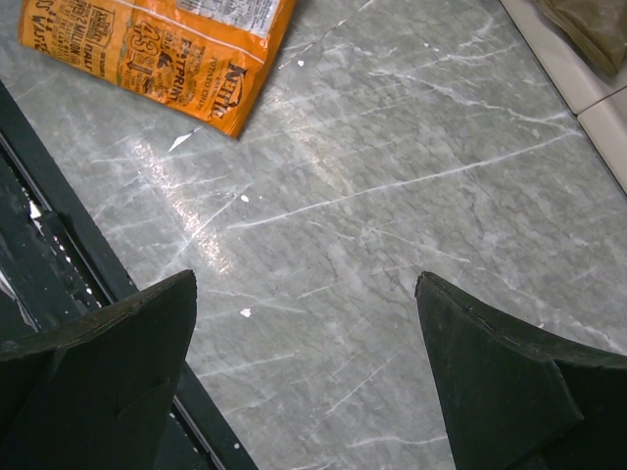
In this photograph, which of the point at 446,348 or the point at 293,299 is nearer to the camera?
the point at 446,348

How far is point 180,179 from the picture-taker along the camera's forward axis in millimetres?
372

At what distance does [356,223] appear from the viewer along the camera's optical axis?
0.357 metres

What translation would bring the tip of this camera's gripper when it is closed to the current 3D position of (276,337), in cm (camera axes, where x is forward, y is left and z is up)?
(20.4, 3.5, -7.7)

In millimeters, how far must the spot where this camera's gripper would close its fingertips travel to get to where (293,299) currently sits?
211

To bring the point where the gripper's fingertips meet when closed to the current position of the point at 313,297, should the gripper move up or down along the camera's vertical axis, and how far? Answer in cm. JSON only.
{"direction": "down", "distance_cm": 4.0}

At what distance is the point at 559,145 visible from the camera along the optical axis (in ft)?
1.148

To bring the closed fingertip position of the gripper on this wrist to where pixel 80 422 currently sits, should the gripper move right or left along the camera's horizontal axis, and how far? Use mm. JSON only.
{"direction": "left", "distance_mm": 44}

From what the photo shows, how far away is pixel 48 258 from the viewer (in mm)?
373

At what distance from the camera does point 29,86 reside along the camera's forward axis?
39.1cm

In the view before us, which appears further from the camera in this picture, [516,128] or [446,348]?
[516,128]

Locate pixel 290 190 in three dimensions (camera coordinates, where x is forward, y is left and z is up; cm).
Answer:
(36.3, 2.8, 4.0)

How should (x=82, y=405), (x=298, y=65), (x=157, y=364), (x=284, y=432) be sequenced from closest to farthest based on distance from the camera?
(x=82, y=405) < (x=157, y=364) < (x=284, y=432) < (x=298, y=65)

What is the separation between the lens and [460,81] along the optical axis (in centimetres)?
36.1

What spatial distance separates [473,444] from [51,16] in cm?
46.4

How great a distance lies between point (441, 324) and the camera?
120 mm

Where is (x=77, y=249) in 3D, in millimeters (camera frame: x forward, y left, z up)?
(376, 239, -16)

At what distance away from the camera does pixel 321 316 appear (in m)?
0.352

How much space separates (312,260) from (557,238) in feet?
0.730

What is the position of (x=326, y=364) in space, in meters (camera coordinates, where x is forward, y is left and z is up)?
(0.348, -0.005, -0.119)

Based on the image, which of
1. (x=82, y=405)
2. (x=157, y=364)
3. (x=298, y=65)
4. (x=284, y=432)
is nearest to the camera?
(x=82, y=405)

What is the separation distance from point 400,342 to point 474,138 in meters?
0.199

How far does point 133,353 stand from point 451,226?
30.4cm

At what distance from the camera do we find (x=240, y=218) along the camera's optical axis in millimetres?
364

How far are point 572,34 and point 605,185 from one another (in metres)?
0.134

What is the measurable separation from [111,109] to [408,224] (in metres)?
0.314

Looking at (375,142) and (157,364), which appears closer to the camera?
(157,364)
